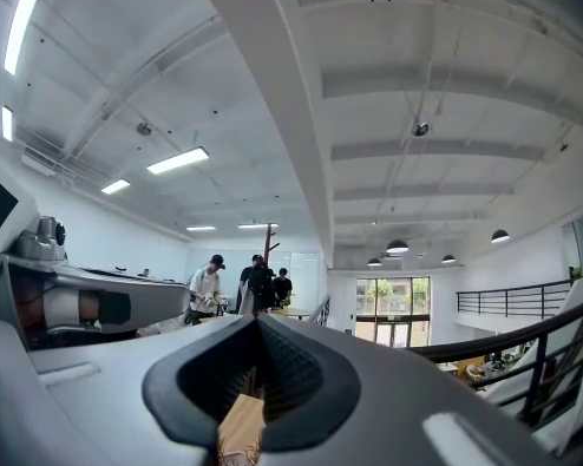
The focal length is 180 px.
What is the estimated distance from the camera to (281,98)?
0.774 metres

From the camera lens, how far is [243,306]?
111.0 cm

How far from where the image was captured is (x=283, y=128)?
962mm

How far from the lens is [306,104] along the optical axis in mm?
820

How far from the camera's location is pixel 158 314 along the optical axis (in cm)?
9.6

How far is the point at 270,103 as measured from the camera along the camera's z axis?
0.795 metres

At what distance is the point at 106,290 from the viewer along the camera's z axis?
6.6cm

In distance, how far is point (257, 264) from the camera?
1122mm
